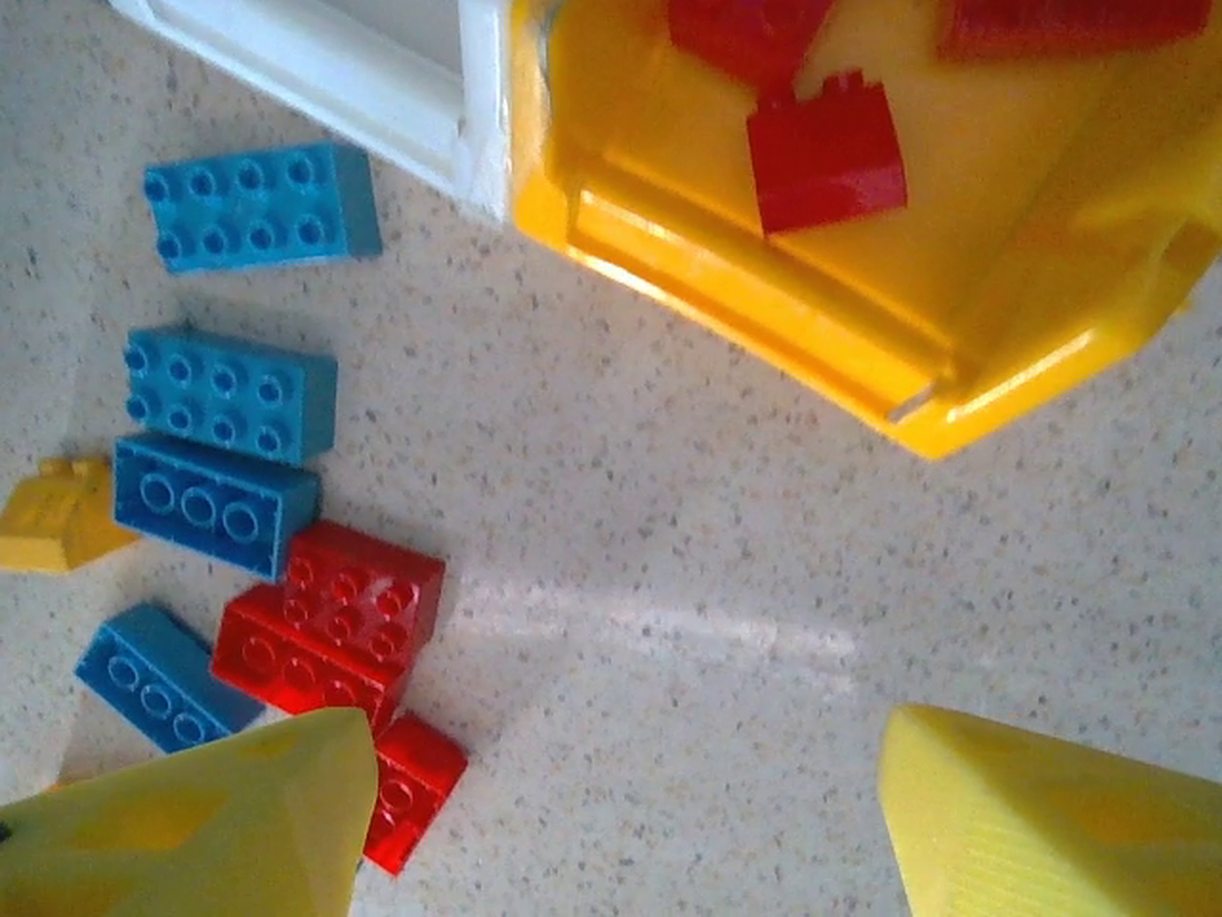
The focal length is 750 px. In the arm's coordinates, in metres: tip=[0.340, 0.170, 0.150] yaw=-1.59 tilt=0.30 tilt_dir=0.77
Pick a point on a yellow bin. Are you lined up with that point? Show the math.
Yellow bin: pixel (764, 287)
Where the gripper would land: (723, 469)
Error right in the picture ≈ 0.012 m
Error up in the picture ≈ 0.053 m
Picture right, in the arm's axes = (cos(yaw), sin(yaw)) = (cos(-1.59), sin(-1.59)) = (-0.019, -1.000)
Picture up, in the arm's axes = (-sin(yaw), cos(yaw)) = (1.000, -0.019)
Move = error right * picture right + error up * picture up = 0.012 * (-0.019, -1.000) + 0.053 * (1.000, -0.019) = (0.053, -0.013) m
Goal = tip + move = (0.340, 0.170) + (0.053, -0.013) = (0.393, 0.157) m
Length of the move = sqrt(0.053^2 + (-0.013)^2) = 0.055 m
Lined up (within 0.02 m)? 0.055 >= 0.02, so no
